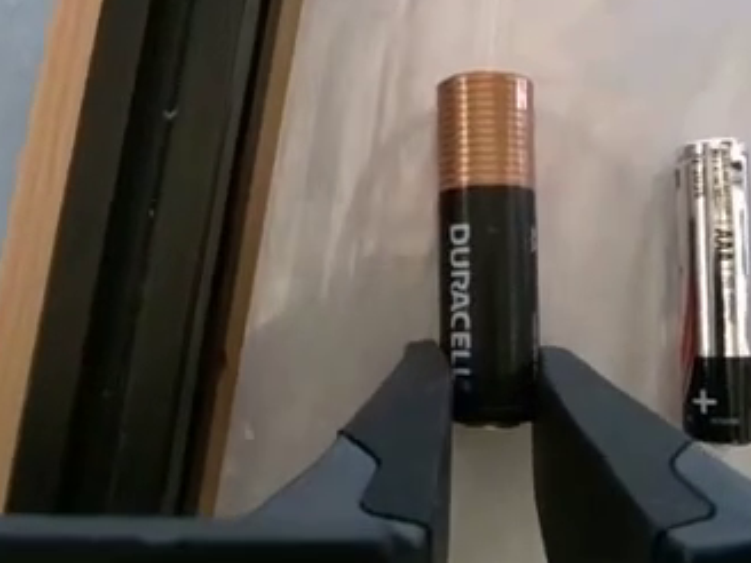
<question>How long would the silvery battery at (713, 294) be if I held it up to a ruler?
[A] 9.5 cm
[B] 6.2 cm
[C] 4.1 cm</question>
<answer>C</answer>
